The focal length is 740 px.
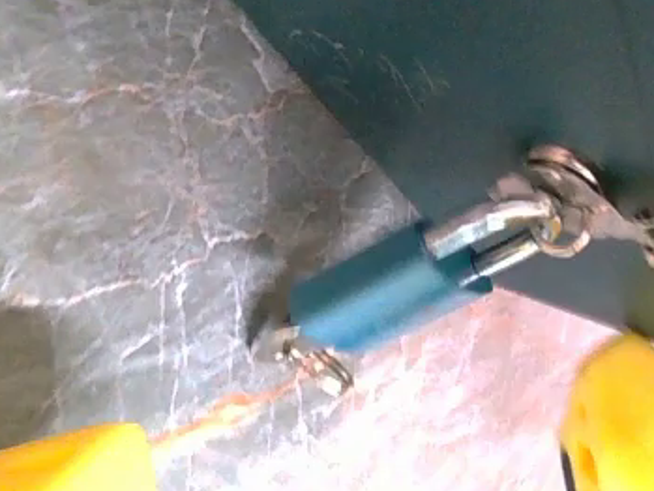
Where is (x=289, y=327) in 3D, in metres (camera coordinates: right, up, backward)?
(-0.006, -0.014, -0.136)

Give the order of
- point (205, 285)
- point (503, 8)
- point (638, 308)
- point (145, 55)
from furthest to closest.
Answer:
1. point (638, 308)
2. point (205, 285)
3. point (145, 55)
4. point (503, 8)

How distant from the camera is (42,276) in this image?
95mm

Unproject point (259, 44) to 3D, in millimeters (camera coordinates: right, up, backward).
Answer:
(-10, 30, -109)

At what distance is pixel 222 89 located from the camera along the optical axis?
0.107m

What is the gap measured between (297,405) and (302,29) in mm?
76

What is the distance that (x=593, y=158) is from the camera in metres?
0.088

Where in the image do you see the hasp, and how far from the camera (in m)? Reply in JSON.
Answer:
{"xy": [568, 186], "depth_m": 0.093}

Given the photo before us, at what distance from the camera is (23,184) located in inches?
3.52

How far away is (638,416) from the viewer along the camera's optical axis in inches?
6.24

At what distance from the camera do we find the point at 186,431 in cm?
12.4

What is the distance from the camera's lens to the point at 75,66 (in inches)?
3.52

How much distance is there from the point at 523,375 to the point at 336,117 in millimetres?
146

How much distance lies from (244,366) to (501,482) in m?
0.156

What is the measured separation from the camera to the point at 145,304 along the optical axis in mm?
109

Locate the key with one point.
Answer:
[306,357]

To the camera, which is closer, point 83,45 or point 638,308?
point 83,45

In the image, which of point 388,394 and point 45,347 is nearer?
point 45,347

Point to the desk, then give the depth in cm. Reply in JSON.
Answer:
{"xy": [32, 109], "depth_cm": 8.7}
